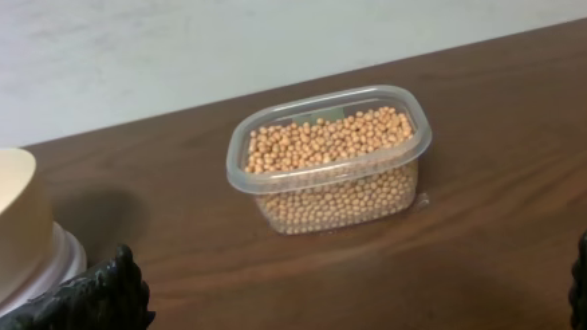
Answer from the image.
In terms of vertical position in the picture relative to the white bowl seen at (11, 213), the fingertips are further down.
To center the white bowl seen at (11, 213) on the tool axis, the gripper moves 21.9 cm left and 9.2 cm down.
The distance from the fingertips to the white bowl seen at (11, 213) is 28.5 cm.
